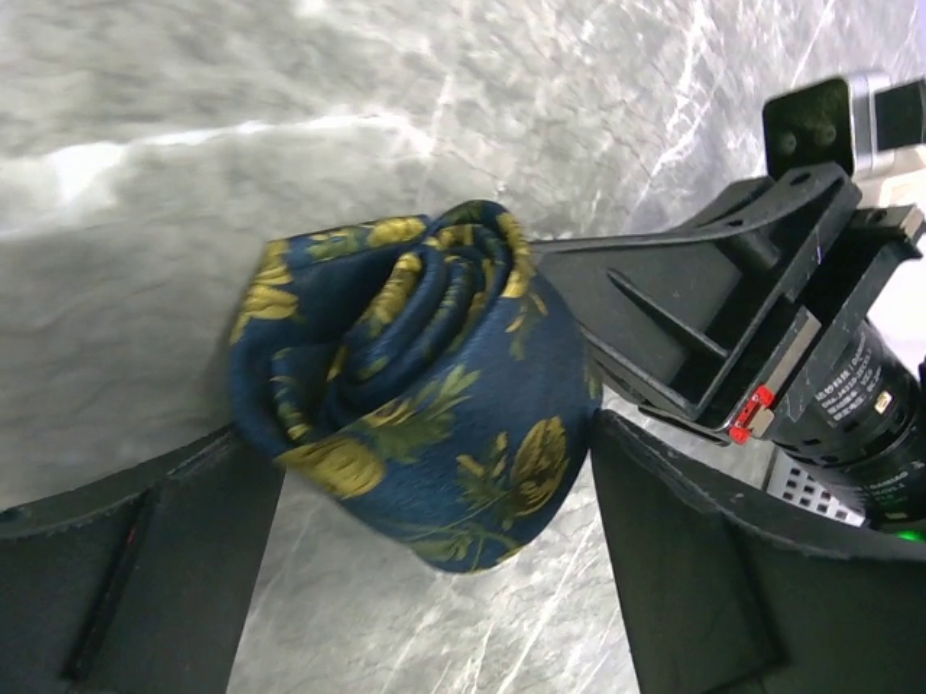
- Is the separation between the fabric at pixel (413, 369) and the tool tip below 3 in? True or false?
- True.
